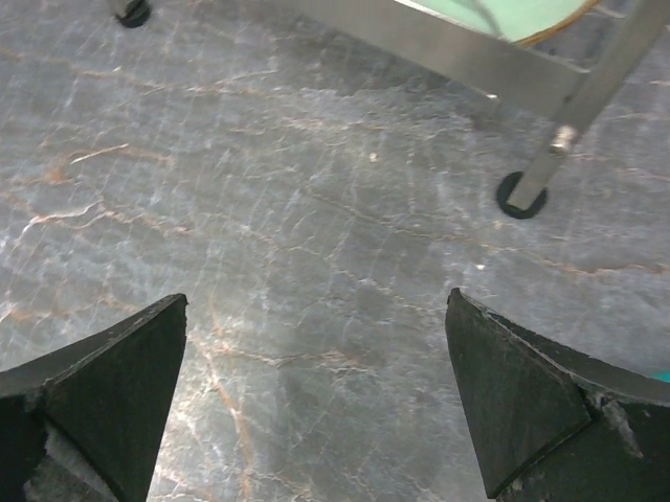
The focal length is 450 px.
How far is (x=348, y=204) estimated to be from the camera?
235mm

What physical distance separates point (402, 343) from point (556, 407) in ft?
0.431

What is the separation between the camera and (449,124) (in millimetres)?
247

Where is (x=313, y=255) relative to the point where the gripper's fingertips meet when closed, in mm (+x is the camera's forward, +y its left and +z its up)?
(78, 4, 15)

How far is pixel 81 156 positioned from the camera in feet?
0.835

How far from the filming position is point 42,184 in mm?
250

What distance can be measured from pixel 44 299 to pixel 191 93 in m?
0.140

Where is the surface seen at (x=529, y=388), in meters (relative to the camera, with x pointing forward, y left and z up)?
(0.091, -0.039, -0.027)

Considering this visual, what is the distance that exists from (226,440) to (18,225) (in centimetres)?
16.6

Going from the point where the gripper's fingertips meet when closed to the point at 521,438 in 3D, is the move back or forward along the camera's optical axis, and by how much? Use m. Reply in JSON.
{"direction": "back", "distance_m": 0.055}

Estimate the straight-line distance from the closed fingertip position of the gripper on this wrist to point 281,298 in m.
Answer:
0.075

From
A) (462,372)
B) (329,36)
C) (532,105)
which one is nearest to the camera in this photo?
(462,372)

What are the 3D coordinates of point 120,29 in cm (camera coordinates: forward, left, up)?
(28.3, 13.7, 14.2)

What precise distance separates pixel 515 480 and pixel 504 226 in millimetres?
150

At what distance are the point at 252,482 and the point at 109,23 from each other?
286mm

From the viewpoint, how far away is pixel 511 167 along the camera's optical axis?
0.237m

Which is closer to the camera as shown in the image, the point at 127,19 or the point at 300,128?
the point at 300,128

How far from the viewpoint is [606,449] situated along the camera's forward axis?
67 millimetres

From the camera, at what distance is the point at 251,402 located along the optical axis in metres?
0.206

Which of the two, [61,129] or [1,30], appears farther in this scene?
[1,30]

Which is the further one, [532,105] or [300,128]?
[300,128]

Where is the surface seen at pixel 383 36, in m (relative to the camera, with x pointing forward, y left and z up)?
(0.200, -0.021, 0.095)

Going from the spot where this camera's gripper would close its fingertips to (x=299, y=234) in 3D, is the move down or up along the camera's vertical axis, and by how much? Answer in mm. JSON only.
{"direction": "up", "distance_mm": 26}

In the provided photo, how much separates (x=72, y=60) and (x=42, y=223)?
0.111 m

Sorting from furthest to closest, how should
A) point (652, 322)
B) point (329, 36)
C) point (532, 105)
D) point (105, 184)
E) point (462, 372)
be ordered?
point (329, 36), point (105, 184), point (652, 322), point (532, 105), point (462, 372)

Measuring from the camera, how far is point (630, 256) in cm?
21.9

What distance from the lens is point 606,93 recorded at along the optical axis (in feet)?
0.479
